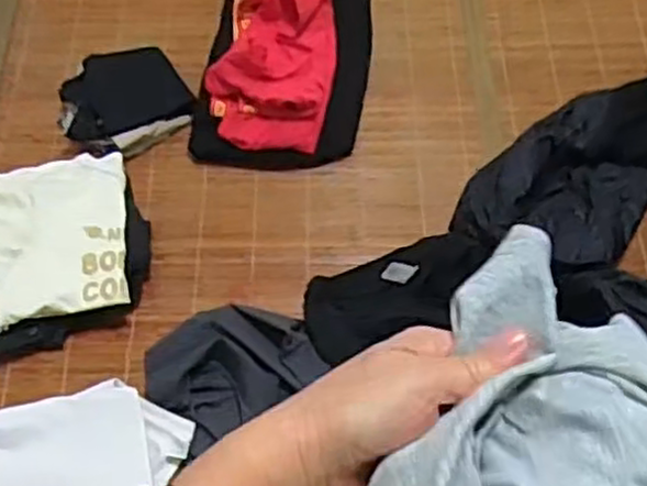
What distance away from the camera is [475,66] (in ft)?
3.849

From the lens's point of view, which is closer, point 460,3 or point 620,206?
point 620,206

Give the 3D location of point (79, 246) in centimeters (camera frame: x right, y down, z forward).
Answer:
(-28.4, 0.4, 94.3)

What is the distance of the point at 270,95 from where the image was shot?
1.039 m

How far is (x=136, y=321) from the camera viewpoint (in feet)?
3.164

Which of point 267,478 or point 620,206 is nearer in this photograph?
point 267,478

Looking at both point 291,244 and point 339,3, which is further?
point 339,3

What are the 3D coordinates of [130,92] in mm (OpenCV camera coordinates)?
(-257, -199, 1081)

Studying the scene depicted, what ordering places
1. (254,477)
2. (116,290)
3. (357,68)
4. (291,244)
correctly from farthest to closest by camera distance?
(357,68) > (291,244) > (116,290) > (254,477)

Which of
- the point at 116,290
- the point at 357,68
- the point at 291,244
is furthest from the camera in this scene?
the point at 357,68

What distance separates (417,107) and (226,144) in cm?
27.3

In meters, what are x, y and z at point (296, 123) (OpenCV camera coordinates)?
(-0.035, -0.152, 1.045)

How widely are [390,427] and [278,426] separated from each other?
47 mm

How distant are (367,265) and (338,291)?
0.153ft

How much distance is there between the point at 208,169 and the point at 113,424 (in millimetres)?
373

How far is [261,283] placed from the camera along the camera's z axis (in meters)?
0.999

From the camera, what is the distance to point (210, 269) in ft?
3.305

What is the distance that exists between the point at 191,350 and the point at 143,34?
21.64 inches

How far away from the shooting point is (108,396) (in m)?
0.860

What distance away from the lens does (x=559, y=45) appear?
1182 mm

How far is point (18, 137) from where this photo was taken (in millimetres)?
1109

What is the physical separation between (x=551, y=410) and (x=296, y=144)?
763 mm

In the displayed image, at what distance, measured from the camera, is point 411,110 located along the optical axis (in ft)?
3.734
